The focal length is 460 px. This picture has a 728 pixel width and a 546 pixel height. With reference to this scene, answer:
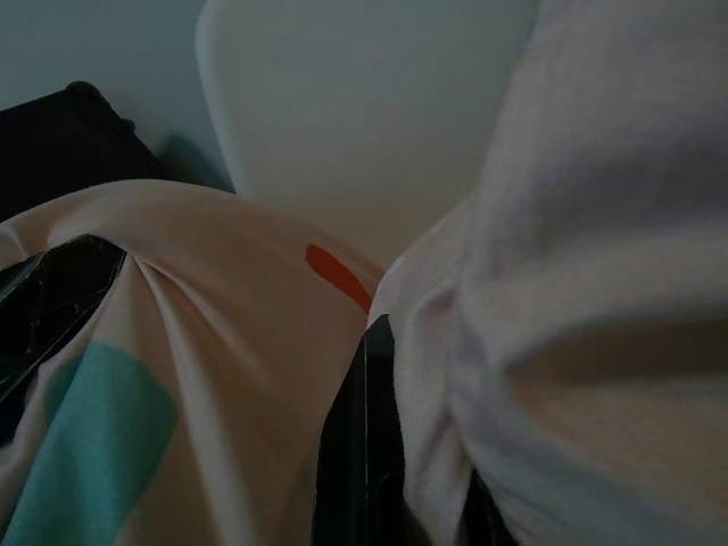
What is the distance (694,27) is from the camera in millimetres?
66

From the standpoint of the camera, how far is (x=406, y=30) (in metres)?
0.38

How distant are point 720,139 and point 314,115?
36.7 cm

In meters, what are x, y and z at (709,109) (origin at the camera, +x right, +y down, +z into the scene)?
(0.051, -0.023, 0.067)

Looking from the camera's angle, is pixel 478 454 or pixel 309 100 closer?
pixel 478 454

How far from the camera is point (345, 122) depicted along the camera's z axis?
40.1cm

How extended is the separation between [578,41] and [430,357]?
0.184ft

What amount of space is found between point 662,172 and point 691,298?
2.0 cm

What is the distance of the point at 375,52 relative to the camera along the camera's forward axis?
15.08 inches

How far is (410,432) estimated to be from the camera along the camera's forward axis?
0.07 m

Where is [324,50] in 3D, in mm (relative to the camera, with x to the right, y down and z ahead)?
(-33, -183, 388)

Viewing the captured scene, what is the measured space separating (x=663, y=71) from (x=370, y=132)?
344 mm

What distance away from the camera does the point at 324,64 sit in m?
0.39

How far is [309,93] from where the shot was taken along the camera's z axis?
1.305 ft

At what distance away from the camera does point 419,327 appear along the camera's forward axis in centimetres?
7.4

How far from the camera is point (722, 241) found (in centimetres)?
6.5

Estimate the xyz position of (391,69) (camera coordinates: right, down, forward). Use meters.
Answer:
(0.023, -0.165, 0.385)

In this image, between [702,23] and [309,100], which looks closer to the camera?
[702,23]

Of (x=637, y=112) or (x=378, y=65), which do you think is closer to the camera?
(x=637, y=112)
